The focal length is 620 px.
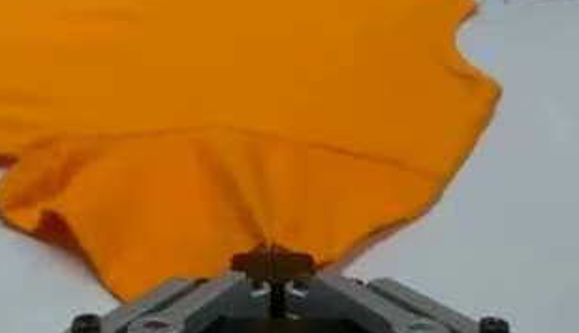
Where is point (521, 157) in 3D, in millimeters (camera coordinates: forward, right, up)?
(332, 120, 6)

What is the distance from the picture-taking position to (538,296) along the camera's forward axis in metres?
0.252

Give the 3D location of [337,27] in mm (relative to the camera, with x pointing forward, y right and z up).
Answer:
(452, 35, 103)

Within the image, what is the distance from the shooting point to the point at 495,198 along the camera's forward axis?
0.301 m

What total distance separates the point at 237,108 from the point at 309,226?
0.349 ft

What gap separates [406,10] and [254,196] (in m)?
0.273

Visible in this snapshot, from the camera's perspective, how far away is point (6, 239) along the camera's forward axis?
10.00 inches

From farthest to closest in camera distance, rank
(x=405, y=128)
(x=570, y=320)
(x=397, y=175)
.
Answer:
(x=405, y=128) → (x=397, y=175) → (x=570, y=320)

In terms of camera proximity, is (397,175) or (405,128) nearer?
(397,175)

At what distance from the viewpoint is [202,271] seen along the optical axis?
24.6 centimetres

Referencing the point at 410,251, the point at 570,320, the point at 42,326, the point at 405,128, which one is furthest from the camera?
the point at 405,128

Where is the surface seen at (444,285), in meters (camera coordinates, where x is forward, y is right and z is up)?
(0.253, 0.060, -0.046)

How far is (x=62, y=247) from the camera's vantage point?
0.252m

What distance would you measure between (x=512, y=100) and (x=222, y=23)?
207 millimetres

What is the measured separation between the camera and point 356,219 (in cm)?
27.5

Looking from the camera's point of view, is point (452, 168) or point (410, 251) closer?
point (410, 251)

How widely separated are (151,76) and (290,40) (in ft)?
0.351

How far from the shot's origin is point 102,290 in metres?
0.235

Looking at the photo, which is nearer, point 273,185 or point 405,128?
point 273,185

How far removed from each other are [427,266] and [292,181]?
0.228 feet

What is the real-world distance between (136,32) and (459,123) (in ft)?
0.749

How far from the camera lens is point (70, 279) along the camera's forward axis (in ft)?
0.786

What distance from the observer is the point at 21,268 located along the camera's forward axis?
0.794 feet
